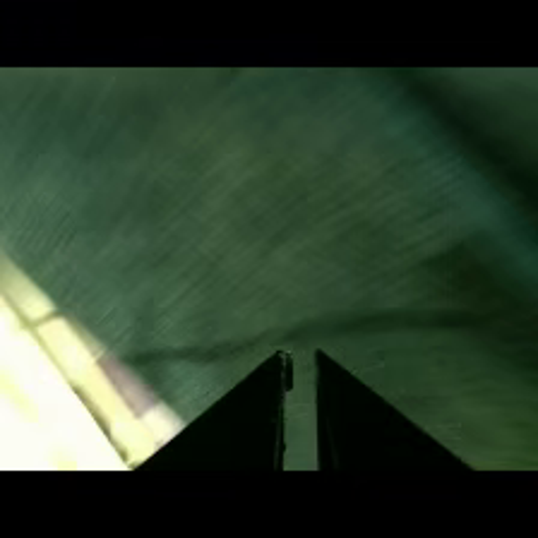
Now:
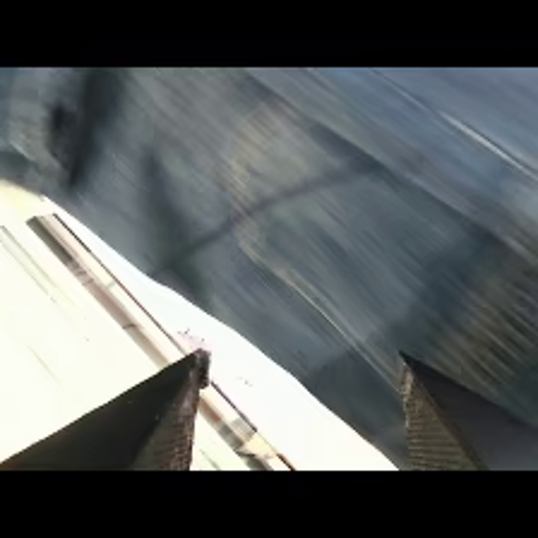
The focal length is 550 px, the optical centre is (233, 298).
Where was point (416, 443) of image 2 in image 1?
on the gripper
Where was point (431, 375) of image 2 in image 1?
on the gripper
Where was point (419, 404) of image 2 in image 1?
on the gripper
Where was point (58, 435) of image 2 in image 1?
on the gripper
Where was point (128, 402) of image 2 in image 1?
on the gripper
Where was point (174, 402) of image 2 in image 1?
on the gripper
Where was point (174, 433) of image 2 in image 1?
on the gripper
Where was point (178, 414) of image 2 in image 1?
on the gripper
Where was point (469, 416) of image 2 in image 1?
on the gripper
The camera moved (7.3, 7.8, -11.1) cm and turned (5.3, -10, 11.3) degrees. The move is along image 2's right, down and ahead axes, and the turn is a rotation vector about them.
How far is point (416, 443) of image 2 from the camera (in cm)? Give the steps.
Match in image 1: it moves with the camera, so can't triangulate
Estimated depth ~ 14.8 cm
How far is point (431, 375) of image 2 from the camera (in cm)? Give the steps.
Match in image 1: it moves with the camera, so can't triangulate
Estimated depth ~ 14.4 cm
